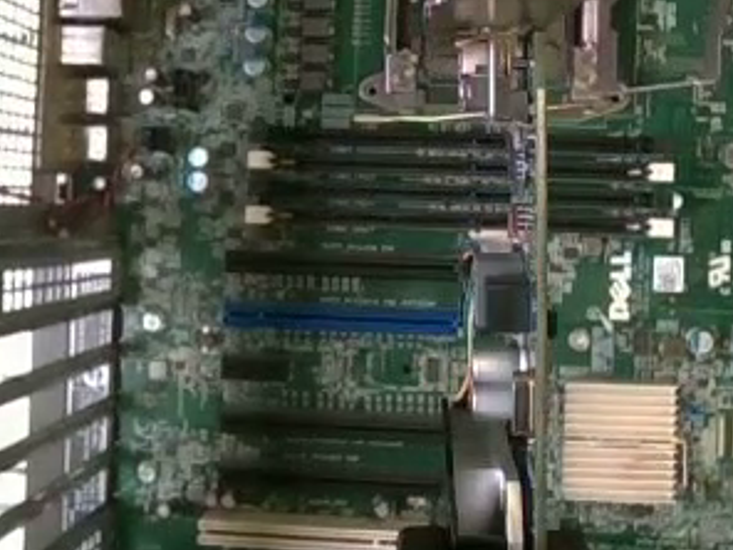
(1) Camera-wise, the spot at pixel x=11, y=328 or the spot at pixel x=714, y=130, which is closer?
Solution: The spot at pixel x=11, y=328
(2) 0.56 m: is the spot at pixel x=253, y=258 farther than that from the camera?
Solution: No
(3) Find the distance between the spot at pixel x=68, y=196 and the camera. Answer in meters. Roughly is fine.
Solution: 0.36 m
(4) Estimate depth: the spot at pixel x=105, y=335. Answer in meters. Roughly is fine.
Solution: 0.38 m
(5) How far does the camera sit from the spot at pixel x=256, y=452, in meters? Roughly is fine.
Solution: 0.39 m
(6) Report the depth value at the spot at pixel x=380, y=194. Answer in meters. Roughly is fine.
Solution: 0.37 m
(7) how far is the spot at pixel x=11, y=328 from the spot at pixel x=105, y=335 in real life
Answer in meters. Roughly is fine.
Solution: 0.07 m
